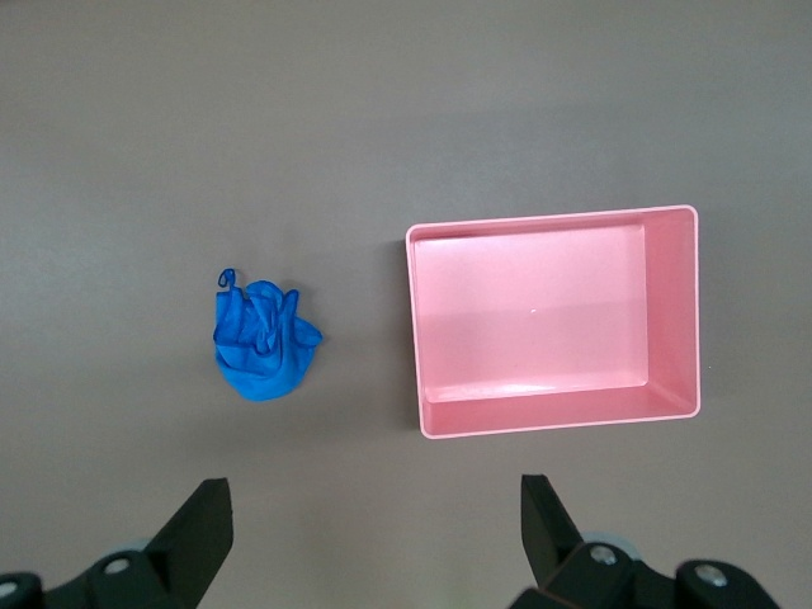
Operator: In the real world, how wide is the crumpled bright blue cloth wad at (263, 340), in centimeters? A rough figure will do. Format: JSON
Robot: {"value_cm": 13}
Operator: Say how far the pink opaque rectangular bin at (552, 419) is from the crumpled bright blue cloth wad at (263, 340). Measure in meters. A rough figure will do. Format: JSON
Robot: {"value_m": 0.36}
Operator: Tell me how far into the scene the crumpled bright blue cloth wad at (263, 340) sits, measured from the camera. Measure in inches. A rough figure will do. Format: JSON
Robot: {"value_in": 24}
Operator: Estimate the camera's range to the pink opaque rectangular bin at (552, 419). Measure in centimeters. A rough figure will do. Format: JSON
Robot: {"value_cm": 57}
